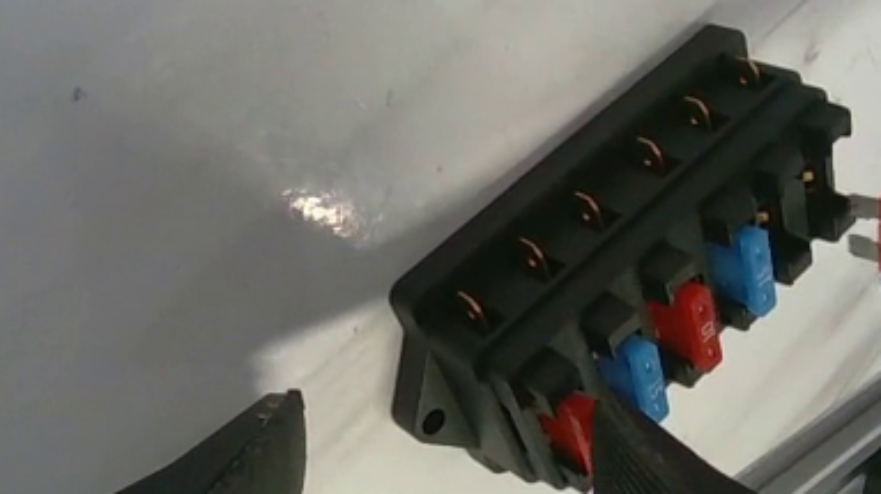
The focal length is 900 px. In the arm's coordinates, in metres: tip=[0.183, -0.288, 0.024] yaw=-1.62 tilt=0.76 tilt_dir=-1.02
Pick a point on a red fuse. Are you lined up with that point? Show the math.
Red fuse: at (684, 322)
Going straight down, the gripper lands at: (347, 356)
Gap right in the picture ≈ 0.050 m
Gap up in the picture ≈ 0.004 m
Picture right, in the arm's axes = (cos(yaw), sin(yaw)) = (cos(-1.62), sin(-1.62)) = (-0.049, -0.999)
Picture up, in the arm's axes = (-sin(yaw), cos(yaw)) = (0.999, -0.049)
Move = gap right · picture right + gap up · picture up = 0.050 · (-0.049, -0.999) + 0.004 · (0.999, -0.049) = (0.002, -0.050) m
New position = tip + move = (0.183, -0.288) + (0.002, -0.050) = (0.185, -0.338) m
Distance to move = √(0.002² + (-0.050)²) = 0.050 m
Lined up (within 0.02 m)? 0.050 ≥ 0.02, so no
